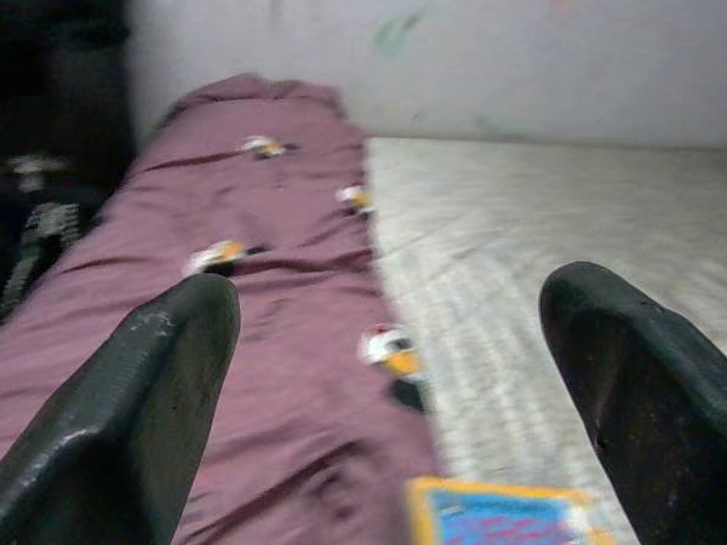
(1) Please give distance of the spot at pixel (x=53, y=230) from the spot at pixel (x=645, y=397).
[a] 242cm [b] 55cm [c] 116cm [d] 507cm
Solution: [c] 116cm
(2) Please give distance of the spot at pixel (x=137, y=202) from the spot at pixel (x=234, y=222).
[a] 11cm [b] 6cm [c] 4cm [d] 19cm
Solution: [d] 19cm
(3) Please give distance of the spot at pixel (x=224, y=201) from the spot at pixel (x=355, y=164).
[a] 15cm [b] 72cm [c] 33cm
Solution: [c] 33cm
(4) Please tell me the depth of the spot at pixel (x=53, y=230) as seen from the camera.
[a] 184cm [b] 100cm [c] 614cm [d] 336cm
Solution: [b] 100cm
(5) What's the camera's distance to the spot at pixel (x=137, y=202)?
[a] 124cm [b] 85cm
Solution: [b] 85cm
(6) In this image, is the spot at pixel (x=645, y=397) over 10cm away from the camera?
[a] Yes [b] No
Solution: [b] No
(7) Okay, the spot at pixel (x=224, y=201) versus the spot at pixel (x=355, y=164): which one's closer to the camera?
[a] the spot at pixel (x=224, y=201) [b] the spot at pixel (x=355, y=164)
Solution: [a] the spot at pixel (x=224, y=201)
